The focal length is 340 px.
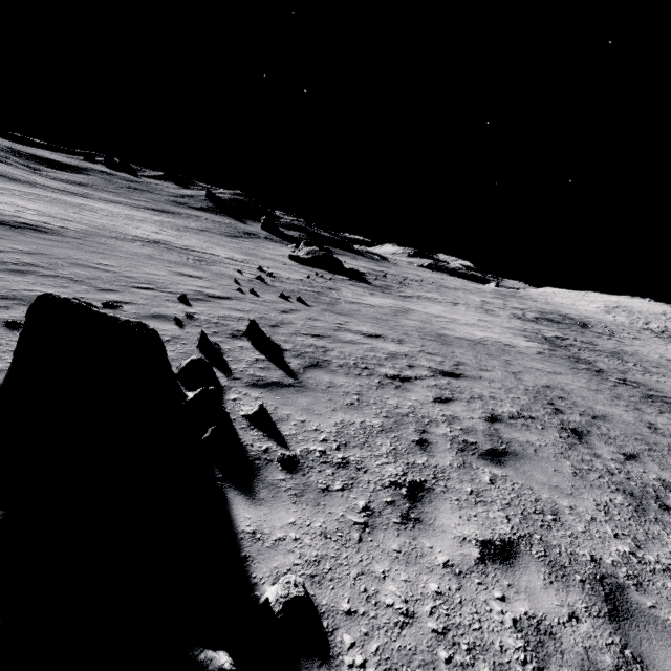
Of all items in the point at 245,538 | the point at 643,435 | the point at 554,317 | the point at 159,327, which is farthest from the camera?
the point at 554,317

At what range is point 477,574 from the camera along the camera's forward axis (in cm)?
332

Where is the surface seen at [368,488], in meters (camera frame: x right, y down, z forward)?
(0.41, 1.89, 4.15)

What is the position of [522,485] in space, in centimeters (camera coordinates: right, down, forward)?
(285, 229, 511)

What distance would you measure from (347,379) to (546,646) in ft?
16.9

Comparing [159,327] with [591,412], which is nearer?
[159,327]

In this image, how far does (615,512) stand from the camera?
507cm

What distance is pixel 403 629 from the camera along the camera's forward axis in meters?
2.63

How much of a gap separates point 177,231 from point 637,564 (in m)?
35.7

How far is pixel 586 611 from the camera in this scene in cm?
323

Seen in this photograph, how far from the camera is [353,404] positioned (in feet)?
20.8

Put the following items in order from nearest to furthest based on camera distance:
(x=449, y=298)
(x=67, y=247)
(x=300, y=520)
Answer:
(x=300, y=520)
(x=67, y=247)
(x=449, y=298)

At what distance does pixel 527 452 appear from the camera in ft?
20.5

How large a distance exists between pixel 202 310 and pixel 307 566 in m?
8.01

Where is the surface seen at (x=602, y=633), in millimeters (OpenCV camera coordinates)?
(2420, 2705, 3043)

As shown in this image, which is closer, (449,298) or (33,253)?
(33,253)

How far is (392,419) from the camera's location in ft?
20.1

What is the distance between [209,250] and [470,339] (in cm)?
1860

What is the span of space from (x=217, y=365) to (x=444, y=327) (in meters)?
13.5

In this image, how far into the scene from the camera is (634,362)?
21594mm

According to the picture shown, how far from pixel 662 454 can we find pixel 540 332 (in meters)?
19.0

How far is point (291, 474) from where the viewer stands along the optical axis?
4.03 meters

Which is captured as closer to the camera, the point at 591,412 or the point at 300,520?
the point at 300,520
